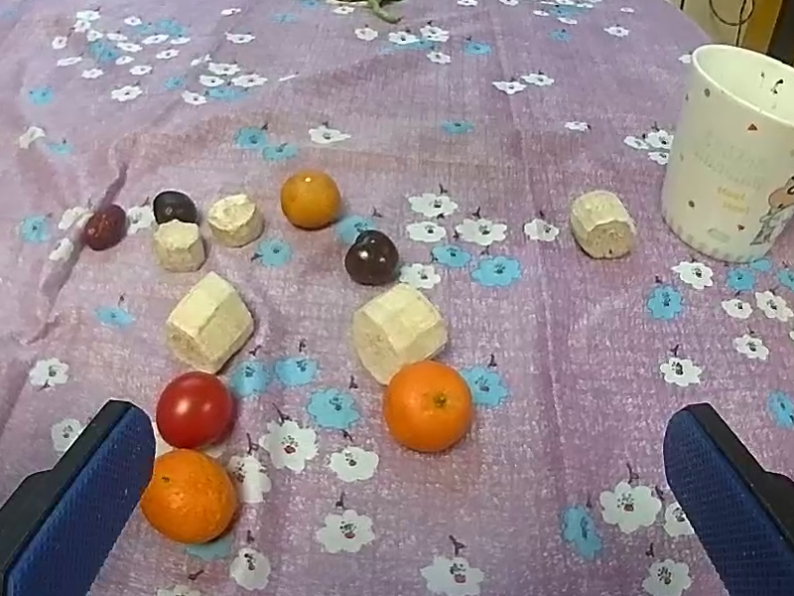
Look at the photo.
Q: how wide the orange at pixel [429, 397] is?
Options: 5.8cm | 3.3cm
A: 3.3cm
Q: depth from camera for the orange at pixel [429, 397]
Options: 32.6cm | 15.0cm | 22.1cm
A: 22.1cm
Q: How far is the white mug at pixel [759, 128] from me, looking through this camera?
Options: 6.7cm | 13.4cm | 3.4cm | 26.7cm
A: 26.7cm
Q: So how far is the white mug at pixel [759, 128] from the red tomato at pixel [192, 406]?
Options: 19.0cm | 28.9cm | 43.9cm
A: 28.9cm
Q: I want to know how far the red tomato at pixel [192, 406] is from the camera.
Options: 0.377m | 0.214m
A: 0.214m
